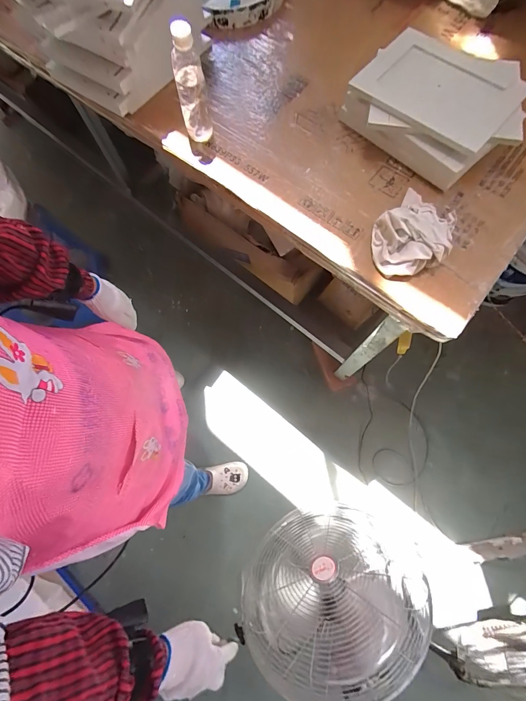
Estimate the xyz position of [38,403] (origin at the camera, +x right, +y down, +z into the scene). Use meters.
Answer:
(-0.217, 0.051, 0.308)

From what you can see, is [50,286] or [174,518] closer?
[50,286]

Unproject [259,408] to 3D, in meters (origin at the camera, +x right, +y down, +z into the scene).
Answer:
(-0.015, 0.238, 1.298)

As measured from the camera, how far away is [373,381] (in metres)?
1.32

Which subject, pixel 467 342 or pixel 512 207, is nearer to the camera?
pixel 512 207

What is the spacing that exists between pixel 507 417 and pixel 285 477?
0.88 meters

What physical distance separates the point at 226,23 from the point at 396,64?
1.267 ft

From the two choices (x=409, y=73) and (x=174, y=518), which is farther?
(x=174, y=518)

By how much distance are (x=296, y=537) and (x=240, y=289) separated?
905mm

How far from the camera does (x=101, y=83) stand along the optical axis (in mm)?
607

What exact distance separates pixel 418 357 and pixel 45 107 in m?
1.74

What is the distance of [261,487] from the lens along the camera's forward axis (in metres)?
1.22

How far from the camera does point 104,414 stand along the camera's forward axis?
16.17 inches

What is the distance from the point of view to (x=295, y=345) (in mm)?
1335

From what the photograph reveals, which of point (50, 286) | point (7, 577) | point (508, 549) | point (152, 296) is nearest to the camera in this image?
point (7, 577)

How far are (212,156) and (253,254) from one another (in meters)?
0.51

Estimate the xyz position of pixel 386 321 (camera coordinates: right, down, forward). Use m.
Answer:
(0.275, -0.064, 0.711)

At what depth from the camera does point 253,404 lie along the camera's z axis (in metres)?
1.30

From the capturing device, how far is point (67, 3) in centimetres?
50.8

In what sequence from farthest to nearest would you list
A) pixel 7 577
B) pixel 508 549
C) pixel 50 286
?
pixel 508 549, pixel 50 286, pixel 7 577

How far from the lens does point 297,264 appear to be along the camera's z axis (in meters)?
1.11

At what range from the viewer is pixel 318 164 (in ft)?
2.12

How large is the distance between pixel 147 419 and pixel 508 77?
34.23 inches
